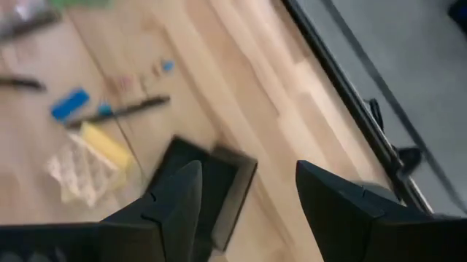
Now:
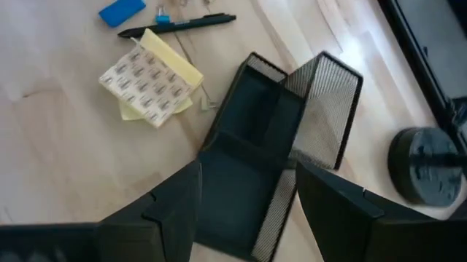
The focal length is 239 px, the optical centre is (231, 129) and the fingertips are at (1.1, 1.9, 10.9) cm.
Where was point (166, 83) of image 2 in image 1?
[99, 167]
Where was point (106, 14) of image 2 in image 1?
[55, 111]
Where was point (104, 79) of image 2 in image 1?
[48, 166]
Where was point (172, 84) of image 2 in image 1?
[104, 168]
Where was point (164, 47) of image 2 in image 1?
[98, 136]
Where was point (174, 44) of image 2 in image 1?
[112, 129]
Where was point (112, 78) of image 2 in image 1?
[53, 165]
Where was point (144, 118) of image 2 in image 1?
[80, 199]
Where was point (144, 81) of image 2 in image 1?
[81, 167]
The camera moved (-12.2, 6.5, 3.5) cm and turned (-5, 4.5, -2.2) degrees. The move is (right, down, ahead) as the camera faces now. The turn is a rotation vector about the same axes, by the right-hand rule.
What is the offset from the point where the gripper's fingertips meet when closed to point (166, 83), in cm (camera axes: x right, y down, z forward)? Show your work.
Match in image 1: (99, 167)
Lens distortion: small
With the camera's turn undone = (99, 167) rotated by (5, -4.5, 2.2) degrees = (74, 142)
Shift in x = 74 - 166 = -92 px
Pixels from centre = 74 - 231 = -157 px
Depth = (focal length * move right - pixels from centre * move ahead) / shift = (239 * (-12.2) - (-157) * 3.5) / (-92) = (-2915.8 - (-549.5)) / (-92) = -2366.3 / (-92) = 25.7 cm
Right of the camera ≈ -7.1 cm
Down from the camera ≈ -5.1 cm
Offset = (right, down, depth) - fingertips = (-7.1, -5.1, 25.7) - (1.1, 1.9, 10.9) = (-8.2, -7.0, 14.8) cm
Between the fingers? no
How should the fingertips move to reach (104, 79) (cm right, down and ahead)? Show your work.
Match in image 1: (48, 166)
Lens distortion: small
With the camera's turn undone = (48, 166) rotated by (5, -4.5, 2.2) degrees = (17, 139)
Shift in x = 17 - 104 = -87 px
Pixels from centre = 17 - 231 = -214 px
Depth = (focal length * move right - pixels from centre * move ahead) / shift = (239 * (-12.2) - (-214) * 3.5) / (-87) = (-2915.8 - (-749)) / (-87) = -2166.8 / (-87) = 24.9 cm
Right of the camera ≈ -13.4 cm
Down from the camera ≈ -5.3 cm
Offset = (right, down, depth) - fingertips = (-13.4, -5.3, 24.9) - (1.1, 1.9, 10.9) = (-14.5, -7.2, 14.0) cm
Between the fingers? no
